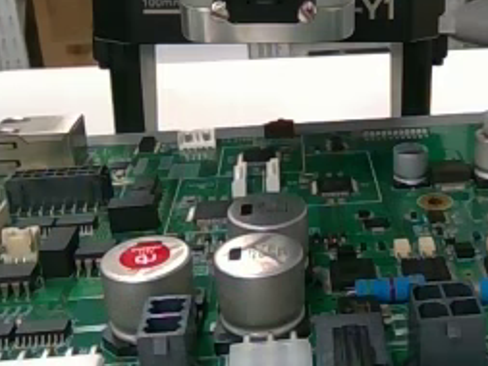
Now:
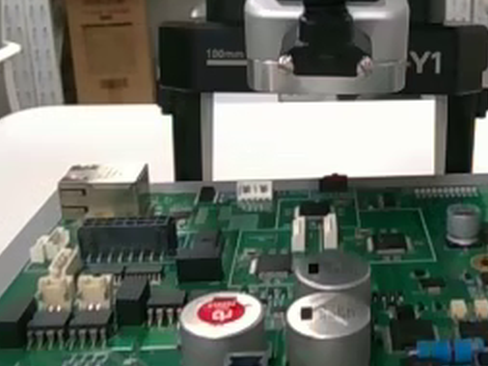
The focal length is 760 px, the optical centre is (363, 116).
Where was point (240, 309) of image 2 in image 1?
[165, 252]
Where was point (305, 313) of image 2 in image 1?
[234, 253]
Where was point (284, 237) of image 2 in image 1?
[225, 184]
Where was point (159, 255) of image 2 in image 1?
[93, 206]
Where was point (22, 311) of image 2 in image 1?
out of view
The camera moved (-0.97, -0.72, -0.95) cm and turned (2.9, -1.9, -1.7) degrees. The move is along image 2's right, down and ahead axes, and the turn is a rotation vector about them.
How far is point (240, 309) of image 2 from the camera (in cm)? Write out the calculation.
Same point in image 1: (165, 252)
Lens distortion: small
Without the rotation = (165, 252) rotated by (-2.9, 1.9, 1.7) degrees = (185, 285)
Disparity in x = 185 - 240 = -55 px
Pixels from centre = 185 - 363 = -178 px
Depth = (focal length * move right - pixels from centre * move ahead) / disparity = (760 * (-0.97) - (-178) * (-0.95)) / (-55) = (-737.2 - 169.1) / (-55) = -906.3 / (-55) = 16.5 cm
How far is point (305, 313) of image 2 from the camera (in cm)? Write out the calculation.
Same point in image 1: (234, 253)
Lens distortion: small
Without the rotation = (234, 253) rotated by (-2.9, 1.9, 1.7) degrees = (254, 289)
Disparity in x = 254 - 305 = -51 px
Pixels from centre = 254 - 363 = -109 px
Depth = (focal length * move right - pixels from centre * move ahead) / disparity = (760 * (-0.97) - (-109) * (-0.95)) / (-51) = (-737.2 - 103.55) / (-51) = -840.75 / (-51) = 16.5 cm
